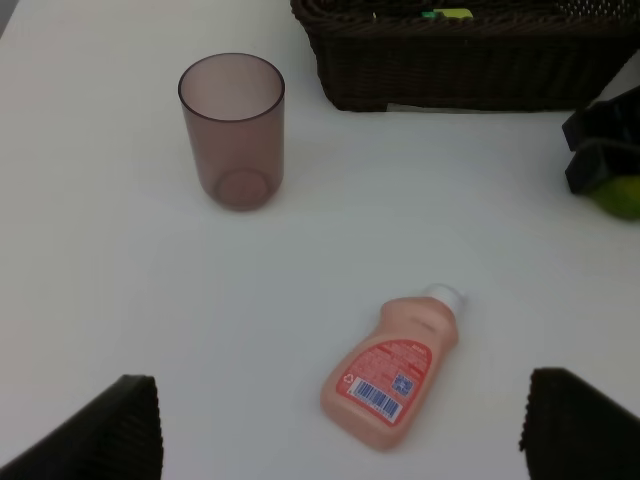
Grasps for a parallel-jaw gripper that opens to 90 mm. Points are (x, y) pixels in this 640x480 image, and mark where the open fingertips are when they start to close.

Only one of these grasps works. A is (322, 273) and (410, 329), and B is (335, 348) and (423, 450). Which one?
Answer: B

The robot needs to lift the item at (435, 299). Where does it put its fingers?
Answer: [[353, 331], [450, 391]]

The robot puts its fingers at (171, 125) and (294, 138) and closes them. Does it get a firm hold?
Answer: Yes

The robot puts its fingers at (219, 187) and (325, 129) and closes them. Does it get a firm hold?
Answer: No

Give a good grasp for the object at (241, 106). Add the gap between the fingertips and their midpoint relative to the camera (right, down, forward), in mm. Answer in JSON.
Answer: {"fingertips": [[169, 122], [300, 114]], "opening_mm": 90, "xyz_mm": [-62, -87, 422]}

